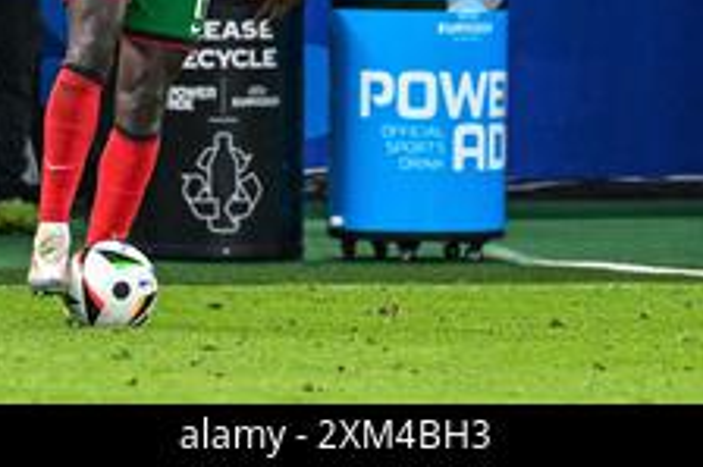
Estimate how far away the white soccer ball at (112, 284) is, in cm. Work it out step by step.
Edges: (68, 284), (158, 284)
True size ≈ 25.7 cm
Apparent size = 158 - 68 = 90 px
Focal length ≈ 4140 px
Depth = focal length * true size / apparent size = 4140 * 25.7 / 90 = 1182.2 cm
